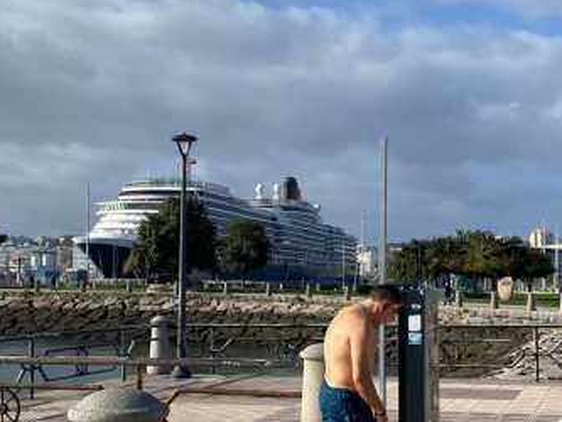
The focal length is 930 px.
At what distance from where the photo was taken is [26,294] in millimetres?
75295

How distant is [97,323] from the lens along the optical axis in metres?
65.2

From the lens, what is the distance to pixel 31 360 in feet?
28.6

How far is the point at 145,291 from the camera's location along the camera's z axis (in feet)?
255

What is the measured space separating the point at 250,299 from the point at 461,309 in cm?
2136

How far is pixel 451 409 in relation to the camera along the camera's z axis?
42.8ft

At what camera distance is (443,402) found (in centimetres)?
1388

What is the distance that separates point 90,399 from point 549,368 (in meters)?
20.1

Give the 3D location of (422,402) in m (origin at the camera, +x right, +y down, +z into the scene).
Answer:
(1.12, 1.52, 7.30)

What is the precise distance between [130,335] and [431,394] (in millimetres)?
44428

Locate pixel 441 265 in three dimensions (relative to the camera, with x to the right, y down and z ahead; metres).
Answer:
(12.88, 4.47, 75.20)

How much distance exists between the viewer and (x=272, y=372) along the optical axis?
68.5ft

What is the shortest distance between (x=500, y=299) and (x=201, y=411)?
5291 cm

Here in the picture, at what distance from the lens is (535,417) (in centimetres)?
1211

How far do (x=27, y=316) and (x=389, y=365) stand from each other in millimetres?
40978

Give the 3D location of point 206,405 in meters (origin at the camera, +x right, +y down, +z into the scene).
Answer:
(-1.11, 2.93, 13.73)

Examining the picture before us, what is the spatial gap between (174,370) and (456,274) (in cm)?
6157

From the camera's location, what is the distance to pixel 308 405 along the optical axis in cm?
762

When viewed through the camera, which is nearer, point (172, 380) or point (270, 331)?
point (172, 380)
